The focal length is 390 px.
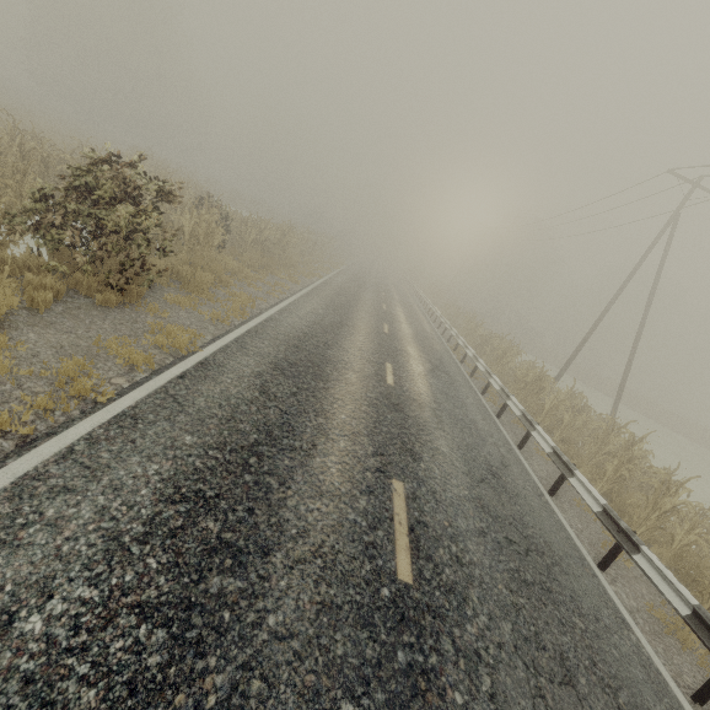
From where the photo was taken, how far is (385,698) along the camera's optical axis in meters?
2.83

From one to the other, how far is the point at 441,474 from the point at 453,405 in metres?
4.28

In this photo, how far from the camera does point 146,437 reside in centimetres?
428

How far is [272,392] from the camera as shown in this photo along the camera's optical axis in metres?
6.48

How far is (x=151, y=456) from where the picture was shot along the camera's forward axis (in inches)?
159

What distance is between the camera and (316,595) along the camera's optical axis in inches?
132

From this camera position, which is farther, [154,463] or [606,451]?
[606,451]

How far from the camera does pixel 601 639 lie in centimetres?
462

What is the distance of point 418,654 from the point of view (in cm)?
327

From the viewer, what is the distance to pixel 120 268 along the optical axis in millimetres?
7759

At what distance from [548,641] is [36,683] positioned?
14.7 feet

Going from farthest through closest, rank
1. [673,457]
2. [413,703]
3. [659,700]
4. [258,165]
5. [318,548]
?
[258,165]
[673,457]
[659,700]
[318,548]
[413,703]

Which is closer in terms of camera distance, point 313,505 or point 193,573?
point 193,573

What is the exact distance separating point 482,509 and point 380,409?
2625 mm

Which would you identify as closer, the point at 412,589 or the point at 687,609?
the point at 412,589

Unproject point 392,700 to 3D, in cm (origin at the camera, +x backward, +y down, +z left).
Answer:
(-284, 252, -27)

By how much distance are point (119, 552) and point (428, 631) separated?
270 centimetres

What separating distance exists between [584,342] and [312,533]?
2084cm

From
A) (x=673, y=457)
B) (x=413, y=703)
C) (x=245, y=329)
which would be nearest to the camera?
(x=413, y=703)

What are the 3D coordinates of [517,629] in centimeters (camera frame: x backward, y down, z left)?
(-407, 287, -170)

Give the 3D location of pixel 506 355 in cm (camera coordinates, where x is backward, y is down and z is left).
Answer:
(-1649, 3, -639)

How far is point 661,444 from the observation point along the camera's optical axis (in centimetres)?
3006
